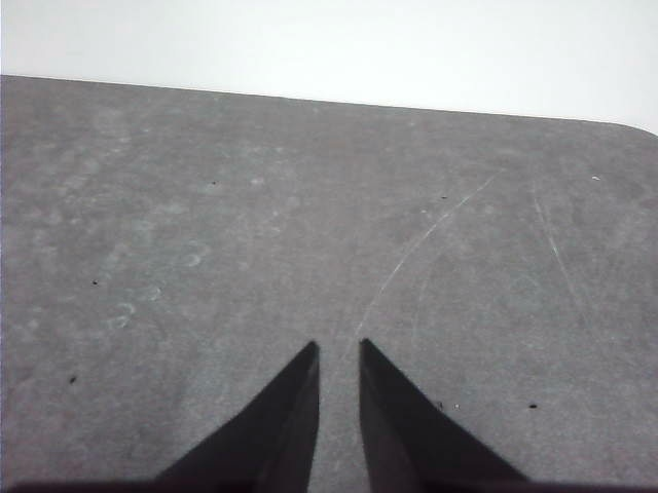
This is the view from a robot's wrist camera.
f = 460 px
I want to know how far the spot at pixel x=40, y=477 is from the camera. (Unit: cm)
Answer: 20.5 centimetres
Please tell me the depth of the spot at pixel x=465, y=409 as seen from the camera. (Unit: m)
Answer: 0.258 metres
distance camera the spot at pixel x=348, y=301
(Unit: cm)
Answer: 32.5 centimetres
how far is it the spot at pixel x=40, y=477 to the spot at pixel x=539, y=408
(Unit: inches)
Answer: 10.0 inches
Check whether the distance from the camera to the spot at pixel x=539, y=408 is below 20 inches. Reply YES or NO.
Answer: YES
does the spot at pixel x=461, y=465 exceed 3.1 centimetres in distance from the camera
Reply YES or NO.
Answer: YES
